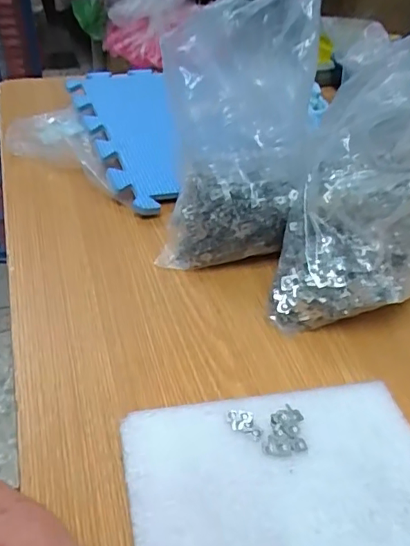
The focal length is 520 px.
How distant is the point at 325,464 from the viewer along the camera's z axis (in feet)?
1.048

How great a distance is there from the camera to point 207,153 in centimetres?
42.8

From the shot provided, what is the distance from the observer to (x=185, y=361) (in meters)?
0.385

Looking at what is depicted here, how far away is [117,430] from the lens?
0.333 metres

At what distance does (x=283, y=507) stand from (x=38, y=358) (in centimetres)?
20.0

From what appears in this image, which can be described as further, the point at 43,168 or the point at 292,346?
the point at 43,168

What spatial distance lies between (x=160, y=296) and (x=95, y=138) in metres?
0.276

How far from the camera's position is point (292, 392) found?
35.9 cm

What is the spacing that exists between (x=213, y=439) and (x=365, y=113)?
242mm

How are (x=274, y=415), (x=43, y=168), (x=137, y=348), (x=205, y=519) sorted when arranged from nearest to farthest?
(x=205, y=519), (x=274, y=415), (x=137, y=348), (x=43, y=168)

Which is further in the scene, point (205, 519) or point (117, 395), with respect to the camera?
point (117, 395)

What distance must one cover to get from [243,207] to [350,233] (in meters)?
0.091

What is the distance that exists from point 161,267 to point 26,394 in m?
0.167

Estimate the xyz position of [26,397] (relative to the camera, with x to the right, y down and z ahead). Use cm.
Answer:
(-12.1, 8.5, 35.1)

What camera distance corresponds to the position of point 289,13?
0.442 metres

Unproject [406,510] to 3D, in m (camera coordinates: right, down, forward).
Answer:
(0.118, 0.138, 0.301)

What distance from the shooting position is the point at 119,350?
1.287 feet

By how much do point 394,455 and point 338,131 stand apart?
8.90 inches

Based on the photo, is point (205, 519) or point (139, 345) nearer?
point (205, 519)

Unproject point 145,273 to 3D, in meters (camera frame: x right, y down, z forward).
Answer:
(-0.052, 0.001, 0.457)

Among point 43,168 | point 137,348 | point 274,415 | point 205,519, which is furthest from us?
point 43,168

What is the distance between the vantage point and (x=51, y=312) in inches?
16.55

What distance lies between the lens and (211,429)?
331mm
